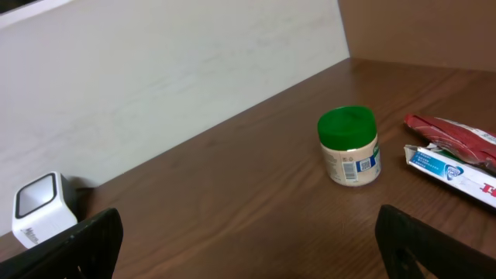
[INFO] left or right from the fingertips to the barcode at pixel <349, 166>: right
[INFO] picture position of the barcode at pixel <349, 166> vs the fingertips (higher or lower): higher
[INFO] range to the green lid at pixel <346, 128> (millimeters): 288
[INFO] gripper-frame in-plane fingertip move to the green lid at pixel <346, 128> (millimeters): right by 115 and down by 38
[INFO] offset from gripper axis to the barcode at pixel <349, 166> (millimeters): right by 122 and down by 83
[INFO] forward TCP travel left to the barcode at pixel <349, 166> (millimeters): 187
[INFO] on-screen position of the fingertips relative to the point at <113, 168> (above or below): below
